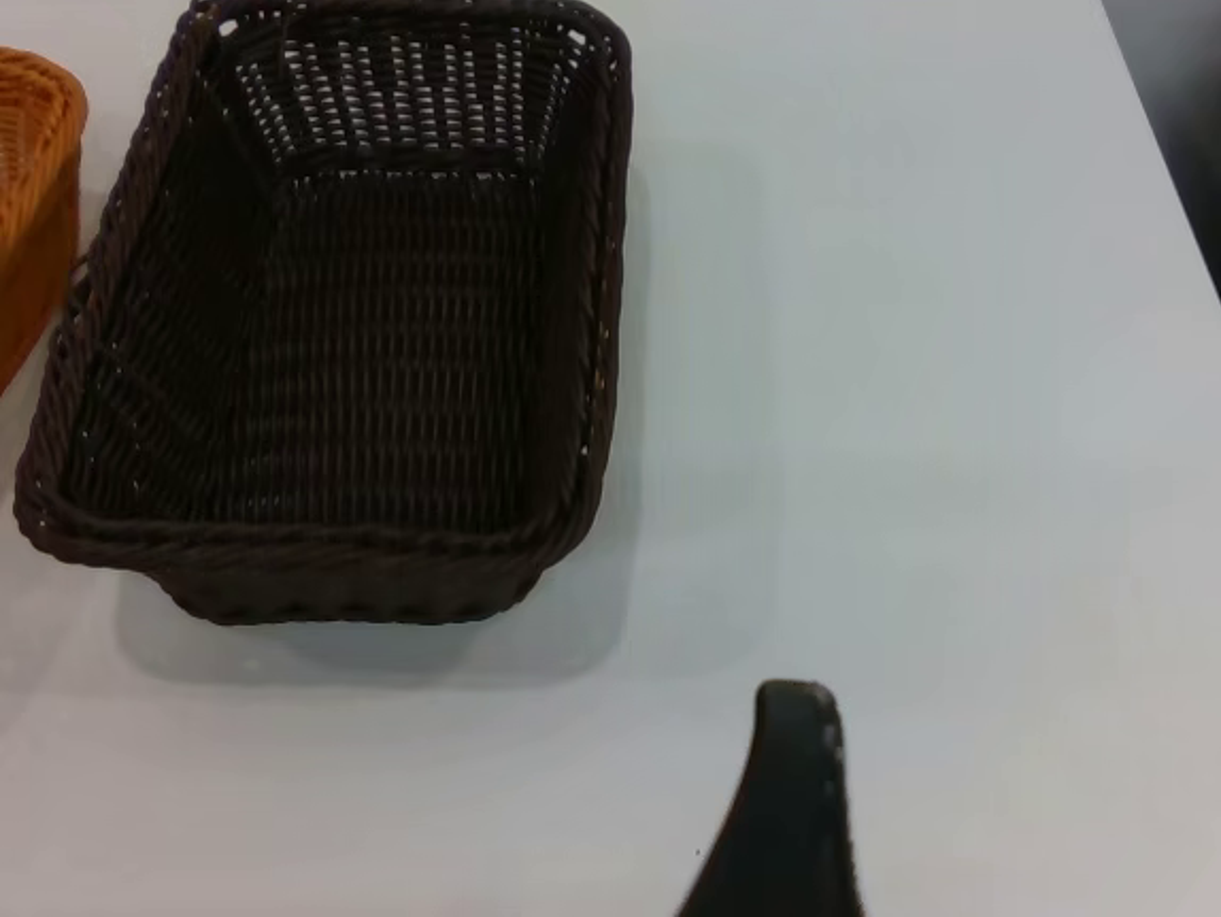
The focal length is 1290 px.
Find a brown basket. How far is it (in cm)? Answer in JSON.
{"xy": [328, 401], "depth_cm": 57.5}
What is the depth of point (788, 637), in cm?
51.5
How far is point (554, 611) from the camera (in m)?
0.520
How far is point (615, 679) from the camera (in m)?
0.504
